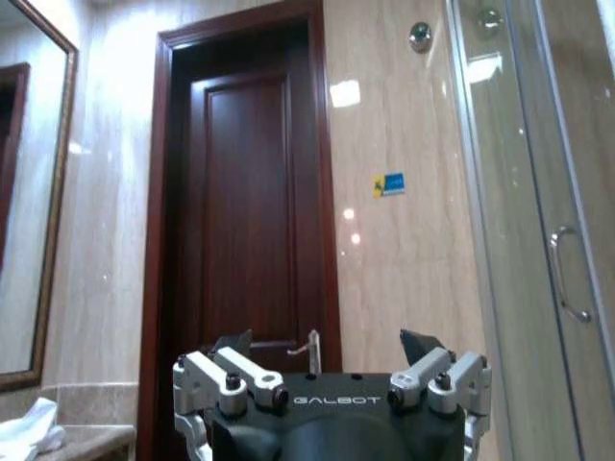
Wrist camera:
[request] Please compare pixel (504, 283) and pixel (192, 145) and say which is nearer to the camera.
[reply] Pixel (504, 283), it seems.
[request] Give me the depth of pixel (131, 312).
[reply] It's roughly 1.26 meters from the lens.
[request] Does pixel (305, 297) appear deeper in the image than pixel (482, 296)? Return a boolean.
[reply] True
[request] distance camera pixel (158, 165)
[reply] Maybe 1.33 meters.
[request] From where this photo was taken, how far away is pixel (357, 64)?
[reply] About 1.30 meters.
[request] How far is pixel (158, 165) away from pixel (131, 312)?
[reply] They're about 0.47 meters apart.
